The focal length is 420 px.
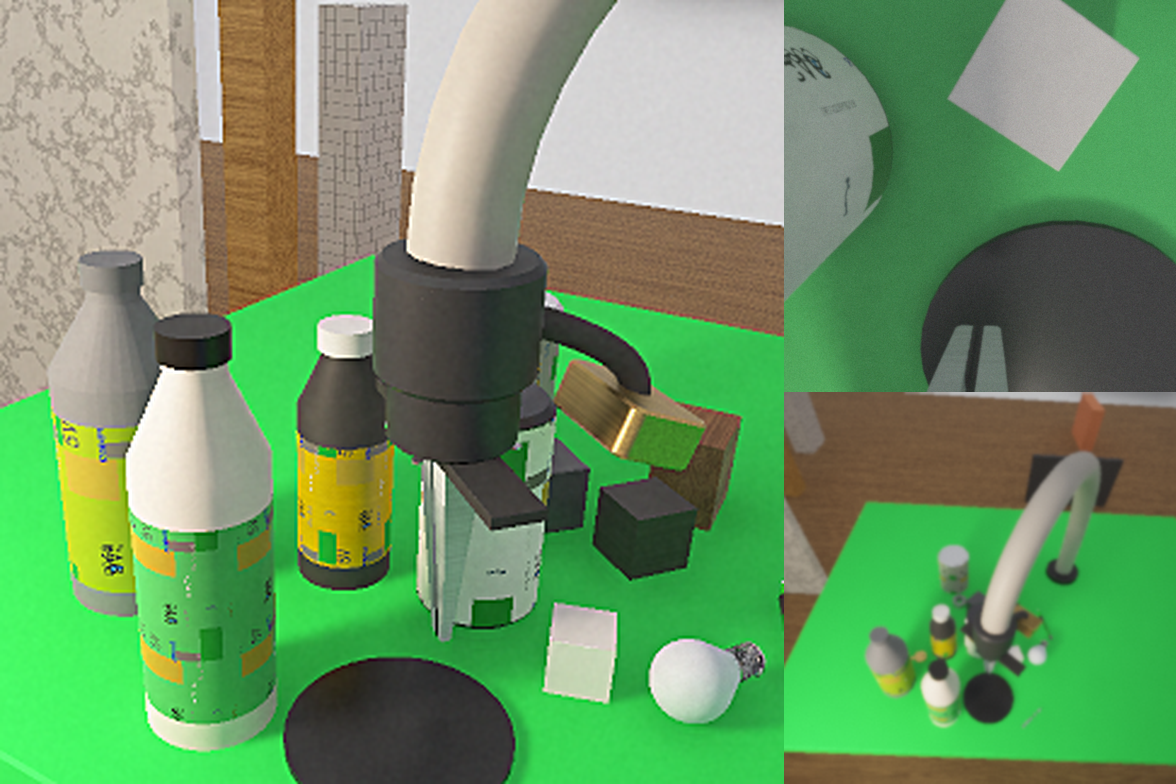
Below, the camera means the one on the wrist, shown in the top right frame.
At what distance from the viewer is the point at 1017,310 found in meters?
0.143

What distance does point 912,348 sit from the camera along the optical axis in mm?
157

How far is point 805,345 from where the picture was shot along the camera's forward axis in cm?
16.1

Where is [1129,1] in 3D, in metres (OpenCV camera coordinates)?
(0.042, -0.054, 0.112)

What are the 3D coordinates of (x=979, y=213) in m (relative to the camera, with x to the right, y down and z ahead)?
(0.000, 0.006, 0.137)

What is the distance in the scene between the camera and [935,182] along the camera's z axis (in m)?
0.135

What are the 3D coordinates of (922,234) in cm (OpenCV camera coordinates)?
(-1.9, 1.3, 14.1)

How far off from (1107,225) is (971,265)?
0.047m

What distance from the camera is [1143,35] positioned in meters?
0.114

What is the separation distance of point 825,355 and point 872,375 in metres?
0.019

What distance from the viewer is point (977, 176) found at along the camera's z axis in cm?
13.3

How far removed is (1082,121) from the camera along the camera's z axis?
0.094 m

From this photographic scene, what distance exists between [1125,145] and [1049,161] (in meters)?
0.040

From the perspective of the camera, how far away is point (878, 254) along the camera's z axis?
0.146 meters

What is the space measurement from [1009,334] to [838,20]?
0.114m

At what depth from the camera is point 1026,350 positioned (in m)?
0.148
